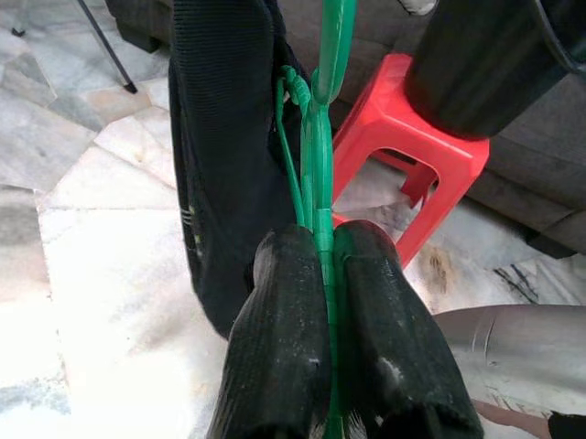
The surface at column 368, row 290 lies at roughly 6.6 cm from the camera.
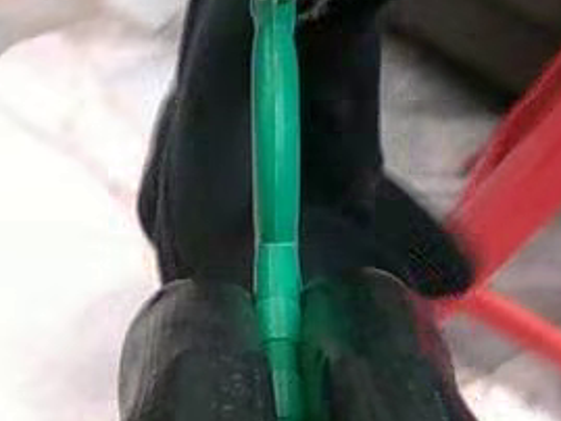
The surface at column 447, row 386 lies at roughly 7.1 cm from the camera.
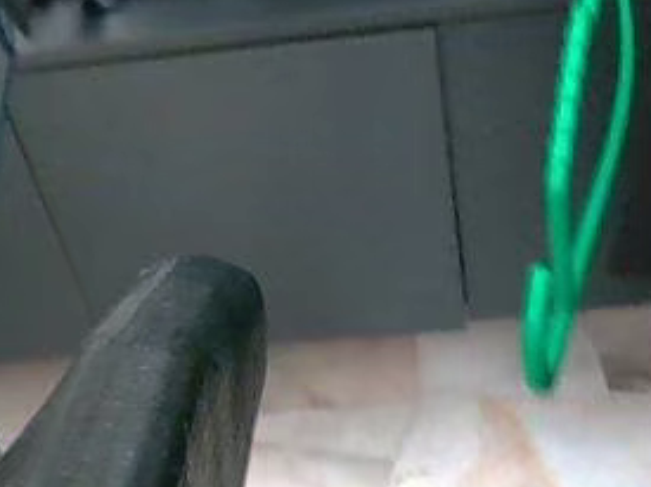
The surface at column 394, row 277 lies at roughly 94.3 cm from the camera.
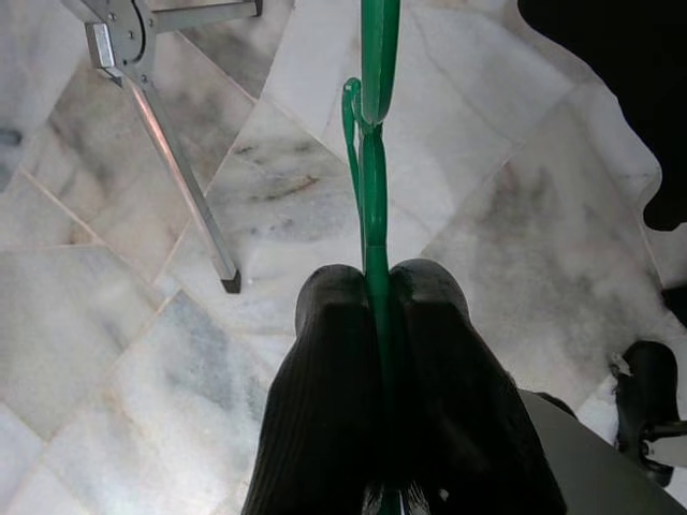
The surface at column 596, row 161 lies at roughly 64.0 cm from the camera.
